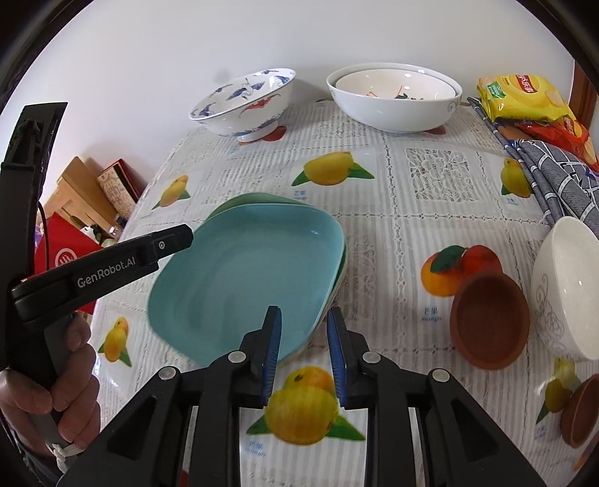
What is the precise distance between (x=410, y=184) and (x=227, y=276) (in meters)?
0.200

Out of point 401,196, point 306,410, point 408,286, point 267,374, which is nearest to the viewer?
point 267,374

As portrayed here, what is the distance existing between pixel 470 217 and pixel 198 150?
0.436 meters

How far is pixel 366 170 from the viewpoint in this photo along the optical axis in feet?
0.764

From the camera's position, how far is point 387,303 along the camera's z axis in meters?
0.167

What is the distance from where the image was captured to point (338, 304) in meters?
0.176

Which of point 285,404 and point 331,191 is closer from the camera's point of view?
point 285,404

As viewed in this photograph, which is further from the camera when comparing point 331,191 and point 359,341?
point 331,191

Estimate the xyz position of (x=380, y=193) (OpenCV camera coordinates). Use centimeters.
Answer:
(7.7, -6.3, 21.9)

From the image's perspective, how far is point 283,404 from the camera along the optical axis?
0.146 m

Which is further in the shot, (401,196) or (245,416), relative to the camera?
(401,196)

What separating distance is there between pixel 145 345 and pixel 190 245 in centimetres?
14.0

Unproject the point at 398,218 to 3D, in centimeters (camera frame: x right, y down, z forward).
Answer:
(8.7, -3.4, 20.0)

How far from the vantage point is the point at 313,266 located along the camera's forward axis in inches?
6.68

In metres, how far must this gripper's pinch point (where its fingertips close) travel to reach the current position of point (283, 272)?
0.054

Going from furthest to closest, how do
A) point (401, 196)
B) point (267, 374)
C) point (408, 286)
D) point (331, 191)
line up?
point (331, 191), point (401, 196), point (408, 286), point (267, 374)

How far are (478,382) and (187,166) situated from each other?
478mm

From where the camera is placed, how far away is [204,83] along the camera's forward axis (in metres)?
0.349

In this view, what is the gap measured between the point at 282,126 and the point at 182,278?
29.4 cm

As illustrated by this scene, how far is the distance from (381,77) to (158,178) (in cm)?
44.5

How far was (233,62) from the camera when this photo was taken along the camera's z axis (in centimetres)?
31.4

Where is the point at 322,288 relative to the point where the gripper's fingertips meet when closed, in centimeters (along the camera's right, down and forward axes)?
(1.1, -1.4, 3.1)

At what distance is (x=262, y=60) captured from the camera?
312 millimetres

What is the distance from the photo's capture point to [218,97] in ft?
1.077

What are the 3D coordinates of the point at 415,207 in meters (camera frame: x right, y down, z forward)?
(0.107, -0.046, 0.201)

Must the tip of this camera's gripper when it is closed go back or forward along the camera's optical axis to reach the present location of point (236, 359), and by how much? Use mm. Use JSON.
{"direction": "back", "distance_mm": 58}

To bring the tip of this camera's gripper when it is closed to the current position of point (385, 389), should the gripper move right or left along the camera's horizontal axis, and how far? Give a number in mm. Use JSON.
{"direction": "right", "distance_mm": 23}
